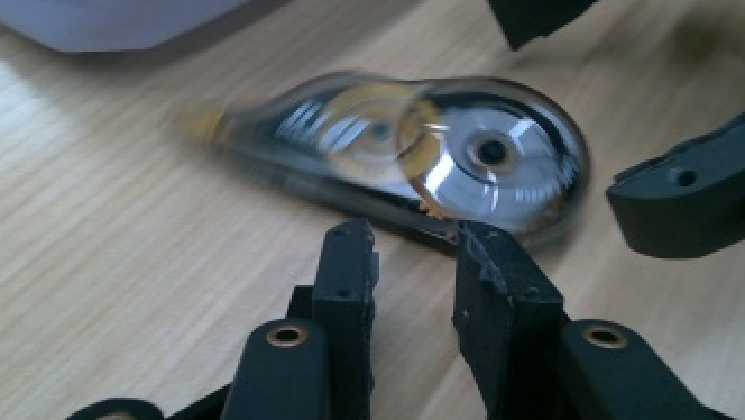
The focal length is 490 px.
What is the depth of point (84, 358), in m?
0.102
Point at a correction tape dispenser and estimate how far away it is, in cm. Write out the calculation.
Location: (429, 153)
Opposite edges: (233, 154), (587, 166)
Size in pixels = sqrt((587 - 233)**2 + (166 - 154)**2) = 354 px
Real size ~ 8.8 cm
Depth = focal length * real size / size in pixels = 490 * 8.8 / 354 = 12.2 cm
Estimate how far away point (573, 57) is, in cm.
15.4
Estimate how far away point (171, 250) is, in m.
0.115
